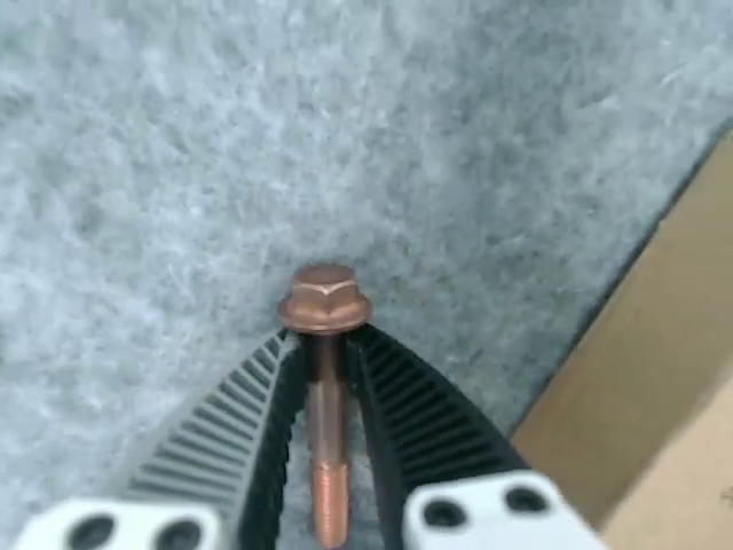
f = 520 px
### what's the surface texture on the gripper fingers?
They have a row of parallel ridges running across them.

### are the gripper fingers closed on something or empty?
They're closed on something, gripping it between the two fingertips.

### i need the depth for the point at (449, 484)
7.7 centimetres

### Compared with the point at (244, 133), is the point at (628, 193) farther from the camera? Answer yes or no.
Yes

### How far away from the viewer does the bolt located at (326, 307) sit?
10.8 centimetres

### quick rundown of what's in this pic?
A two-finger gripper holds a copper-coloured flanged hex bolt over a mottled grey, felt-like surface, with a brown cardboard-like edge at the right.

